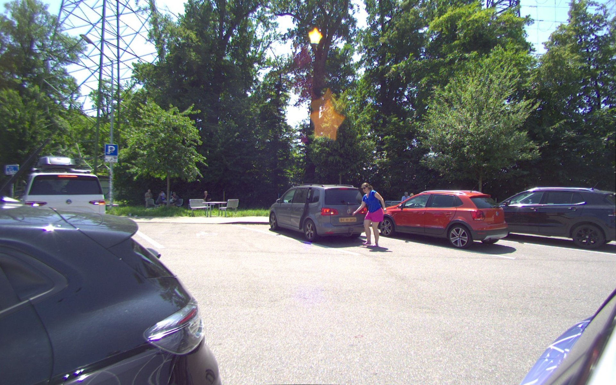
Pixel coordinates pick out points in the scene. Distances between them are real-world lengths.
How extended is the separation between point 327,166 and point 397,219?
30.3 feet

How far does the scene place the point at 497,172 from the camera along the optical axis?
701 inches

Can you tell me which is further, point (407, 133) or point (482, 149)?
point (407, 133)

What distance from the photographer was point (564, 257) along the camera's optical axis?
7126 mm

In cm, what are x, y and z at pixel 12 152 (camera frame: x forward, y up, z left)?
(2680, 295, 2456)

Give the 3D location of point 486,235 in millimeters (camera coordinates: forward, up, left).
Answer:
(7924, -1120, -4551)

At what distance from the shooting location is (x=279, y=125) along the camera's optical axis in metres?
26.3

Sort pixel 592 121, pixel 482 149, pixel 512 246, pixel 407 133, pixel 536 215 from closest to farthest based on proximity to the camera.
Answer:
pixel 512 246 → pixel 536 215 → pixel 482 149 → pixel 592 121 → pixel 407 133

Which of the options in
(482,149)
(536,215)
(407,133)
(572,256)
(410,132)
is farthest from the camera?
(410,132)

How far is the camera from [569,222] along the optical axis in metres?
8.73

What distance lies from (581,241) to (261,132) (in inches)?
857

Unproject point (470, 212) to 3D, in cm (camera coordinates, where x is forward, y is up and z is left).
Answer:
(813, -58, -425)

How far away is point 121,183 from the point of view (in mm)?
30549

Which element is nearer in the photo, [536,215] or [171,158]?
[536,215]

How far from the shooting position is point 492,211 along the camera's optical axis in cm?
813

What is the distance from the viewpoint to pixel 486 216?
26.2 ft

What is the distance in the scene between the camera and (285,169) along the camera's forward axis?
29719mm

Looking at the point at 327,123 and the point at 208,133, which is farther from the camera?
the point at 208,133

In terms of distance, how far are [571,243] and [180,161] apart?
17018 mm

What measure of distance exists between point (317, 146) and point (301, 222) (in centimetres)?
963

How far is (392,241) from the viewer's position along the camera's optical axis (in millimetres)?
9072

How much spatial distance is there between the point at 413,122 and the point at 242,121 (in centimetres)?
1516

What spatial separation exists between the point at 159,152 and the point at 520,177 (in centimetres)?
2180
